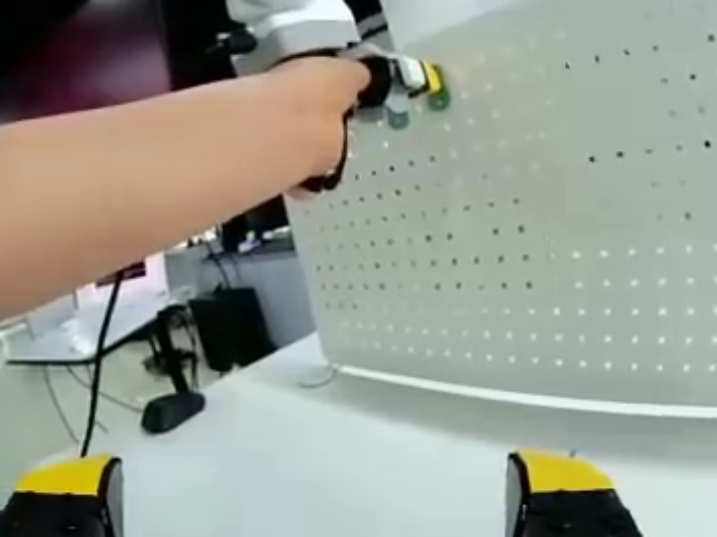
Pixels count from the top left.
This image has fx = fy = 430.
Q: distance between the upright pegboard @ (631,166) and the white table @ (368,529)? Round it. 34 cm
please estimate depth for the white table @ (368,529)
Round it. 28 cm
Quick one: depth of the spot at (402,418)? Round it. 44 cm
For the log: distance between the spot at (388,352) and the spot at (570,37)? Round it. 40 cm
Relative to the camera, is the spot at (398,233) farther off than the spot at (594,126)? Write 1 for yes and 0 for no. 1
